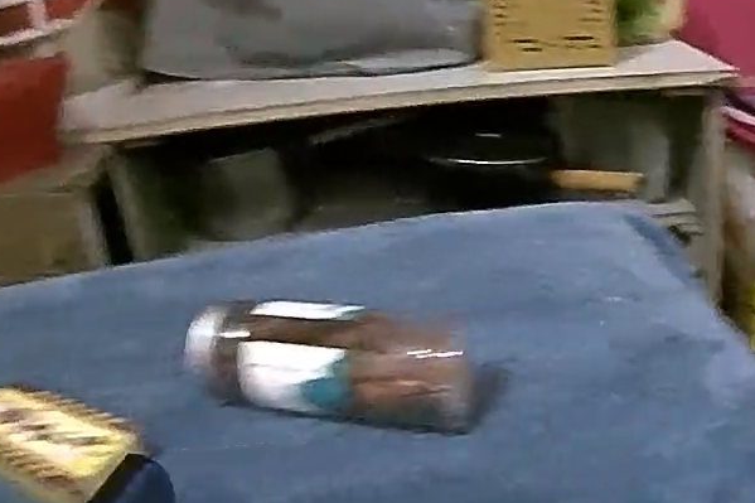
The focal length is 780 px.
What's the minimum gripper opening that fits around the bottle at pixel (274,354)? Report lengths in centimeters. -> 5.7 cm
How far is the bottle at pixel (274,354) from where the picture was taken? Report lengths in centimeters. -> 38.3 cm
